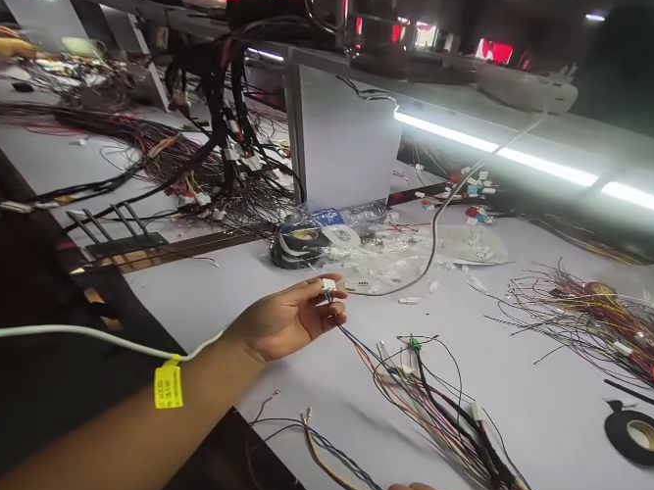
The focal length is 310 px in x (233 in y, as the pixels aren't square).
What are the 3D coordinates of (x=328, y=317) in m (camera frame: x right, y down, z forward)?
(0.001, 0.114, 0.366)

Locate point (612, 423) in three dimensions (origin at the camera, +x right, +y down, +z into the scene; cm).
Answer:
(34.6, 29.1, 27.2)

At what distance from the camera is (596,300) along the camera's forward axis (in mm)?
431

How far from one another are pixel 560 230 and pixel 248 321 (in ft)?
2.652

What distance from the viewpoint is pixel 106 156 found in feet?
3.099

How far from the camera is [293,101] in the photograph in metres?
0.546

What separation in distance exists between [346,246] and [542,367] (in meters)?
0.421

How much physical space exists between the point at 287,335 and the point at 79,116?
3.965ft

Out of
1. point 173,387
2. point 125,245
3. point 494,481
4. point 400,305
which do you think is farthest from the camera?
point 125,245

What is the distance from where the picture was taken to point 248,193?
0.767 m

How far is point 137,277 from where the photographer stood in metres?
0.551

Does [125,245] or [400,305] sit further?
[125,245]

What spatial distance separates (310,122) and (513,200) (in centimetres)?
58.8

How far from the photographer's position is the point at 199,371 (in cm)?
29.1

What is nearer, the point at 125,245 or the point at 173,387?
the point at 173,387

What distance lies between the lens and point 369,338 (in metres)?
0.421

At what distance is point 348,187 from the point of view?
0.714 meters

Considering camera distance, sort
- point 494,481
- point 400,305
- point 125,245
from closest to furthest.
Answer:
point 494,481 → point 400,305 → point 125,245

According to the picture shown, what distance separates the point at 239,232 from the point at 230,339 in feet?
1.280

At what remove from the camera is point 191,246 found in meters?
0.640

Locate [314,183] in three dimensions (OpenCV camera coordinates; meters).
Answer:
(-0.017, -0.154, 0.655)

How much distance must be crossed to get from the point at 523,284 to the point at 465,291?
0.436 feet
